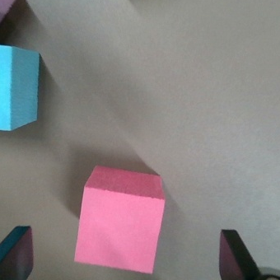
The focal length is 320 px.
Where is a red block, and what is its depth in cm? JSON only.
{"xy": [122, 218], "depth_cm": 23.2}
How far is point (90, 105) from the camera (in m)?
0.281
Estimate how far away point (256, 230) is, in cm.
29.6
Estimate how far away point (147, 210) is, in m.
0.231
